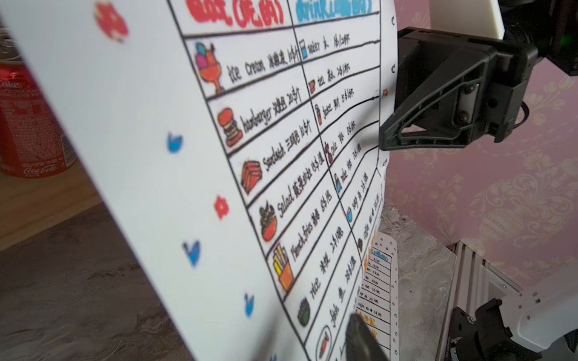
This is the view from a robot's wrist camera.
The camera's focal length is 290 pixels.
1. What's the distance between point (331, 283) and point (314, 251), in inches? Answer in a sentence.
The actual distance between point (331, 283) and point (314, 251) is close to 0.9 in.
2. What's the distance between point (253, 81) and point (50, 127), in inches? Answer in a sentence.
The actual distance between point (253, 81) and point (50, 127) is close to 9.6 in.
3. What's the distance between point (460, 23) and point (309, 34), in inches? Answer in a sentence.
The actual distance between point (460, 23) and point (309, 34) is close to 6.1 in.
